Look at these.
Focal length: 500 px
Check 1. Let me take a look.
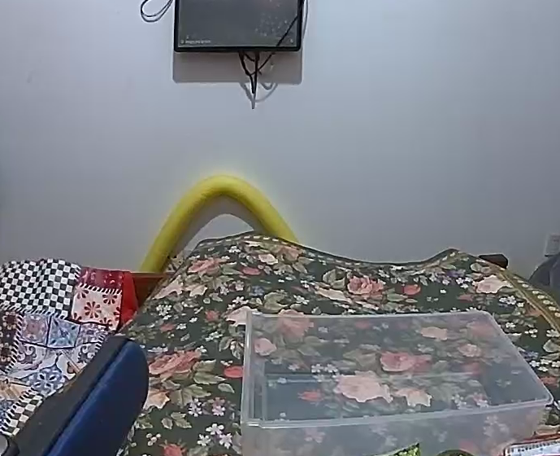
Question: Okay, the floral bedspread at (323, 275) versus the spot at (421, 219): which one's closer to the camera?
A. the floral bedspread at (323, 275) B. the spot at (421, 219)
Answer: A. the floral bedspread at (323, 275)

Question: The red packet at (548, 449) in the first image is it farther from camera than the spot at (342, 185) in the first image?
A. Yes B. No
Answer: B. No

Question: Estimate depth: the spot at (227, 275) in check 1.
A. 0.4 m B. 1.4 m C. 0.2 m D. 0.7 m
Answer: D. 0.7 m

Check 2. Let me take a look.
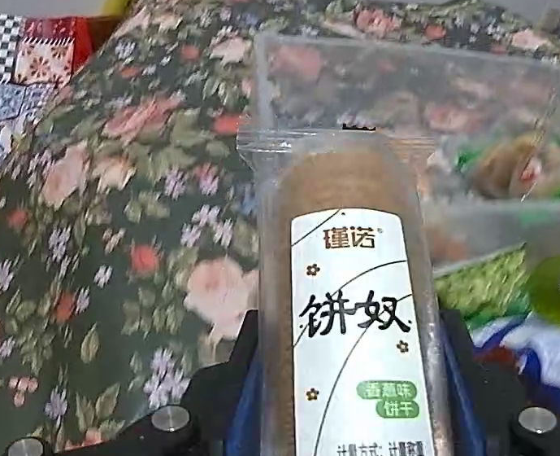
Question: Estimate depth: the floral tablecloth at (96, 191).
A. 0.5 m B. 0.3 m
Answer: B. 0.3 m

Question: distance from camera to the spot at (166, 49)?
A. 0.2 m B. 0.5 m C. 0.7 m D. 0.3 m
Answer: B. 0.5 m

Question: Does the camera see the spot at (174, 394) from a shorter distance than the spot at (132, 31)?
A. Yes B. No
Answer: A. Yes

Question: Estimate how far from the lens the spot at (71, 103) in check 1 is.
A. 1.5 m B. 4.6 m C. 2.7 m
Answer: A. 1.5 m

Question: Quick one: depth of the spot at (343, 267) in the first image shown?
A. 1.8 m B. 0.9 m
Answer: B. 0.9 m

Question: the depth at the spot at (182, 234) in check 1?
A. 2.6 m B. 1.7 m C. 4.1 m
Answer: B. 1.7 m

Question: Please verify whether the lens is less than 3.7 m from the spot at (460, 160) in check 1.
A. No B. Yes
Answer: B. Yes

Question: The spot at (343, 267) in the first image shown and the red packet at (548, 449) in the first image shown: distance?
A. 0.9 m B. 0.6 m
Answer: B. 0.6 m

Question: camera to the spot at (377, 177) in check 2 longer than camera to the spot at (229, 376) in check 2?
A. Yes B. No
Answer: A. Yes

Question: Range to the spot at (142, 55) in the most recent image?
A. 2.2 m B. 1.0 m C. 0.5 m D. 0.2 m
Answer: C. 0.5 m

